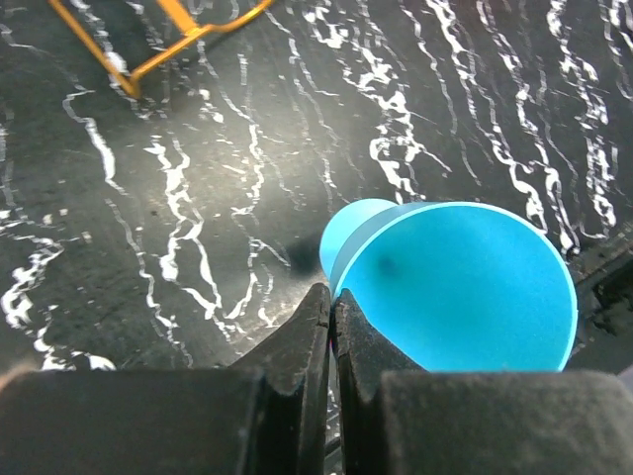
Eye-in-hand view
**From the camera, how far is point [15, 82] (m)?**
Around 0.321 meters.

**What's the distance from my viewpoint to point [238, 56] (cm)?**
Around 37.3 centimeters.

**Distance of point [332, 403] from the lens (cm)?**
Around 9.9 centimeters.

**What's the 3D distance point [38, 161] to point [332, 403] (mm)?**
Around 320 millimeters.

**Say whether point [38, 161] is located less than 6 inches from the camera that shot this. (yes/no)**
No.

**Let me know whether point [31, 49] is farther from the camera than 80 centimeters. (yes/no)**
No.

